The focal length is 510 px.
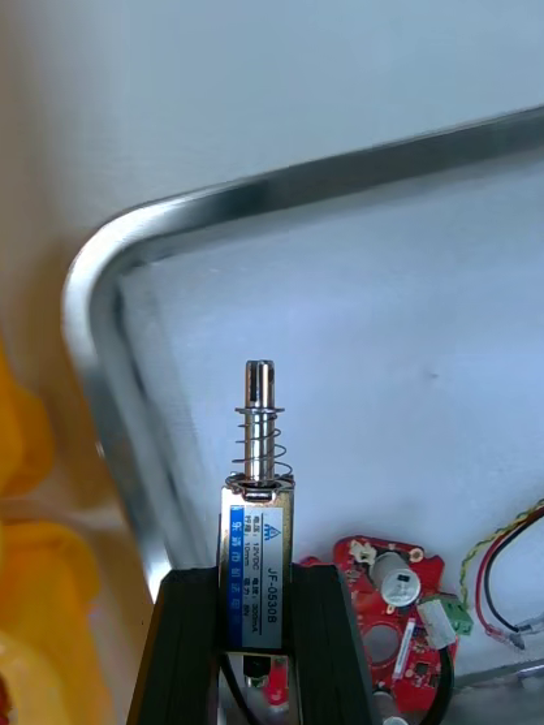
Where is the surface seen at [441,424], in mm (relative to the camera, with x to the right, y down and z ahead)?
(69, 25, 212)

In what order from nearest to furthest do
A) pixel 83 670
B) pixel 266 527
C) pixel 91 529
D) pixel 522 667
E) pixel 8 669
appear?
pixel 266 527 < pixel 8 669 < pixel 83 670 < pixel 91 529 < pixel 522 667

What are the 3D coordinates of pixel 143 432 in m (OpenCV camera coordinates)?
(-0.047, 0.025, 0.186)

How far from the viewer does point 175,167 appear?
181 millimetres

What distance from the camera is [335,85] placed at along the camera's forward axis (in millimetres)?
177

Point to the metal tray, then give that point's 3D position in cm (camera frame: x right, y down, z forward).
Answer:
[112,366], at (-5.4, 0.1, 17.2)

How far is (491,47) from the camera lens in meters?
0.18

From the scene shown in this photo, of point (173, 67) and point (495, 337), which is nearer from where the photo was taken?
point (173, 67)

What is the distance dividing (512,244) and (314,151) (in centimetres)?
8.2

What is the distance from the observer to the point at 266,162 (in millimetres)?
183

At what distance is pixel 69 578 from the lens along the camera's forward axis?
205mm

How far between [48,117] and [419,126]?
133 mm

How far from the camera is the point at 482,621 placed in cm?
23.9

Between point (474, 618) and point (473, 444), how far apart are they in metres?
0.09

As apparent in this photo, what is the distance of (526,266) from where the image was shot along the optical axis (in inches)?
7.72

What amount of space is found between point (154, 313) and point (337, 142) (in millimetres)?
92

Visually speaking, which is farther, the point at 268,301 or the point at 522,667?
the point at 522,667

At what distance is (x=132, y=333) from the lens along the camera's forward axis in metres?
0.19
